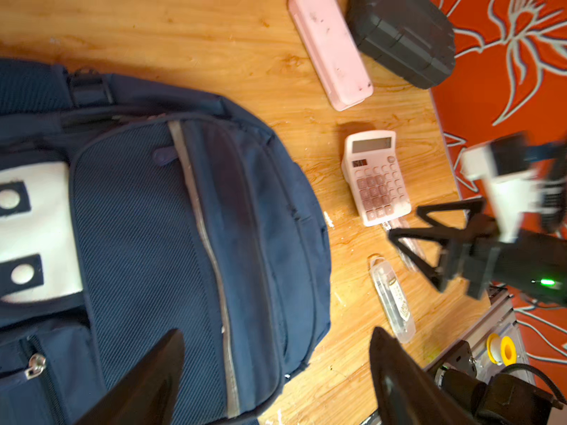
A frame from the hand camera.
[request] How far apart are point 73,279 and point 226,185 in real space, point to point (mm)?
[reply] 155 millimetres.
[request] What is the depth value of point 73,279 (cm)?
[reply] 20.6 centimetres.
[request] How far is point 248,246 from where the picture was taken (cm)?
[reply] 23.1 centimetres.
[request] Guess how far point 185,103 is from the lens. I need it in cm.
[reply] 25.5 centimetres.
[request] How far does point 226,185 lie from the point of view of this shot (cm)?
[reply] 23.3 centimetres.
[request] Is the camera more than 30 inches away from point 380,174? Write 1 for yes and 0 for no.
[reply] 0
